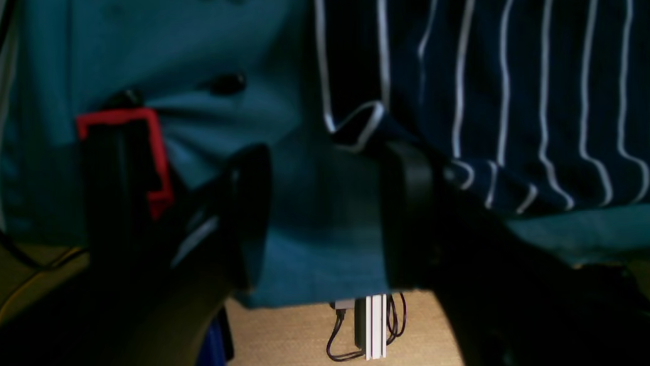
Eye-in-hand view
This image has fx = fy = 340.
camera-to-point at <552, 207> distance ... 18 centimeters.
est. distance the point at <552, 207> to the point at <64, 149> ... 23 centimeters.
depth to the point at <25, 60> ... 13 centimeters.
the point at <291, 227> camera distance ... 16 centimeters.
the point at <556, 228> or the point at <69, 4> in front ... The point at <69, 4>.
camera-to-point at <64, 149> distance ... 13 centimeters.
